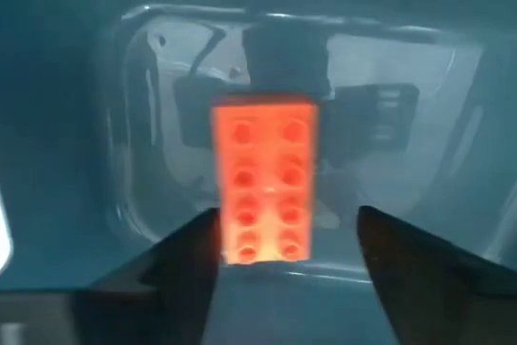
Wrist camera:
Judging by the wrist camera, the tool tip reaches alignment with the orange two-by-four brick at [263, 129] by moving up.
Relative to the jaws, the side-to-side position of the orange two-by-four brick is 1 centimetre left.
